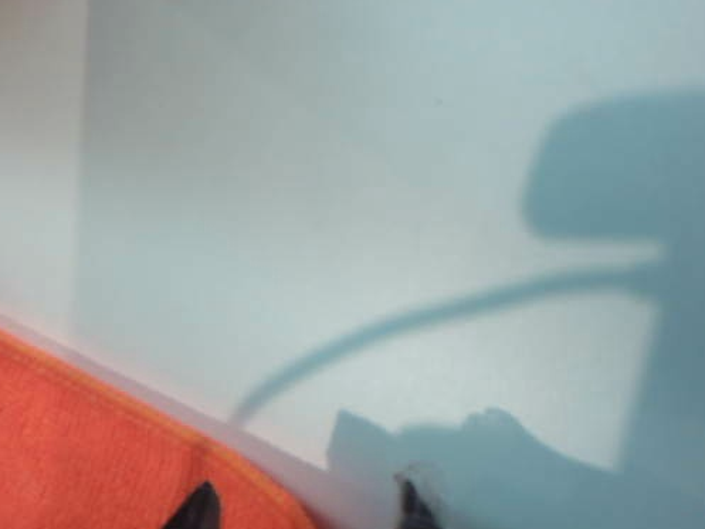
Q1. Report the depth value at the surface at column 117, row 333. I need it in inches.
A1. Approx. 6.1 in.

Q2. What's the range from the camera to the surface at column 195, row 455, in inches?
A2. Approx. 5.6 in.

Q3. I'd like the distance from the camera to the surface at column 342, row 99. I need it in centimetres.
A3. Approx. 13.8 cm.

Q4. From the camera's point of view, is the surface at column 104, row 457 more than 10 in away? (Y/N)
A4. N.

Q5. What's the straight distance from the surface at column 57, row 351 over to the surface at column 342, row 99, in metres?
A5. Approx. 0.092 m.

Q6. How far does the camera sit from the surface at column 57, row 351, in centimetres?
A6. Approx. 16.1 cm.

